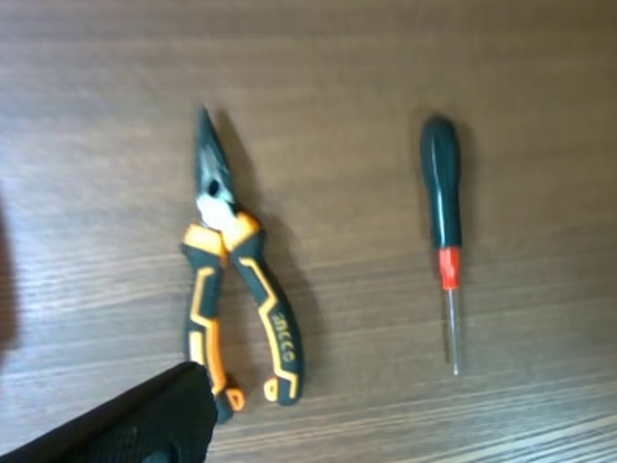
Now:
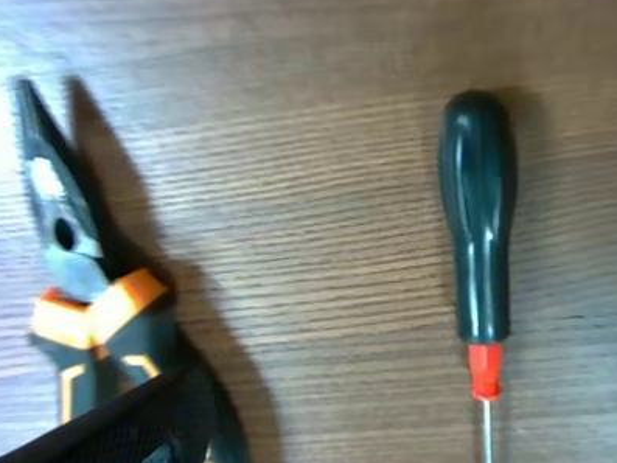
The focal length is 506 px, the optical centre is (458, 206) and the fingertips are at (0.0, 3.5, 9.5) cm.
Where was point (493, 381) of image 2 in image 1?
[454, 275]
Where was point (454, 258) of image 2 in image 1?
[429, 201]
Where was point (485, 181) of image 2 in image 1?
[445, 156]
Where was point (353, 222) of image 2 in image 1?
[370, 192]
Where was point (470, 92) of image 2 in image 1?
[434, 117]
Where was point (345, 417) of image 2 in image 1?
[363, 318]
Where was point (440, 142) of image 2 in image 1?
[420, 143]
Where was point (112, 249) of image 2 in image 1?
[236, 201]
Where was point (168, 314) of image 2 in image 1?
[263, 243]
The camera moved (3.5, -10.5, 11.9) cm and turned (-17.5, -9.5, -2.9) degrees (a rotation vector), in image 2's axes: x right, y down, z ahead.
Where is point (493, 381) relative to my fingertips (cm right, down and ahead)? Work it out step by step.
Same point in image 1: (454, 275)
Lens distortion: small
Without the rotation = (454, 275) rotated by (17.5, 9.5, 2.9) degrees = (540, 121)
Shift in y = 121 - 381 = -260 px
Pixels from centre = 121 - 206 = -85 px
Depth = (focal length * move down - pixels from centre * move ahead) / shift = (506 * (-10.5) - (-85) * 11.9) / (-260) = (-5313 - (-1011.5)) / (-260) = -4301.5 / (-260) = 16.5 cm
Right of the camera = (x - centre x) * depth / focal length = (493 - 458) * 16.5 / 506 = 1.1 cm
Down from the camera = (y - centre y) * depth / focal length = (381 - 206) * 16.5 / 506 = 5.7 cm
From the fingertips = (right, down, depth) - fingertips = (1.1, 5.7, 16.5) - (0.0, 3.5, 9.5) = (1.1, 2.2, 7.0) cm
Between the fingers? no
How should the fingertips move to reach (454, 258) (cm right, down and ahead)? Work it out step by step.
Same point in image 1: (429, 201)
Lens distortion: small
Without the rotation = (429, 201) rotated by (17.5, 9.5, 2.9) degrees = (519, 41)
Shift in y = 41 - 258 = -217 px
Pixels from centre = 41 - 206 = -165 px
Depth = (focal length * move down - pixels from centre * move ahead) / shift = (506 * (-10.5) - (-165) * 11.9) / (-217) = (-5313 - (-1963.5)) / (-217) = -3349.5 / (-217) = 15.4 cm
Right of the camera = (x - centre x) * depth / focal length = (454 - 458) * 15.4 / 506 = -0.1 cm
Down from the camera = (y - centre y) * depth / focal length = (258 - 206) * 15.4 / 506 = 1.6 cm
From the fingertips = (right, down, depth) - fingertips = (-0.1, 1.6, 15.4) - (0.0, 3.5, 9.5) = (-0.1, -1.9, 5.9) cm
Between the fingers? no
